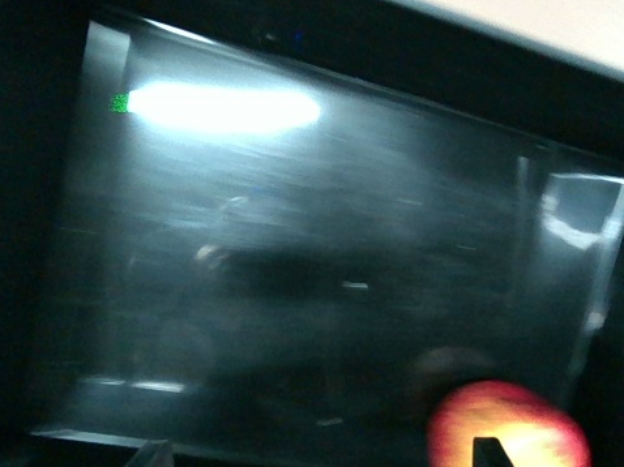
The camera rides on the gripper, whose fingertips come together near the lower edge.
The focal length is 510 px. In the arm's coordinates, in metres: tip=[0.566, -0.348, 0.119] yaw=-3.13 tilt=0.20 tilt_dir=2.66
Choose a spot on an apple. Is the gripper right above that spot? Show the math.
Apple: at (546, 445)
Going straight down, the gripper lands at: (301, 332)
Error right in the image: about 0.114 m
Error up in the image: about -0.047 m
Image right, in the arm's axes = (cos(yaw), sin(yaw)) = (cos(-3.13), sin(-3.13)) = (-1.000, -0.012)
Image up, in the arm's axes = (-sin(yaw), cos(yaw)) = (0.012, -1.000)
Move = error right * image right + error up * image up = 0.114 * (-1.000, -0.012) + (-0.047) * (0.012, -1.000) = (-0.115, 0.046) m
Target = tip + move = (0.566, -0.348) + (-0.115, 0.046) = (0.451, -0.302) m
Length of the move = sqrt((-0.115)^2 + 0.046^2) = 0.124 m
Lined up (within 0.02 m)? 0.124 >= 0.02, so no
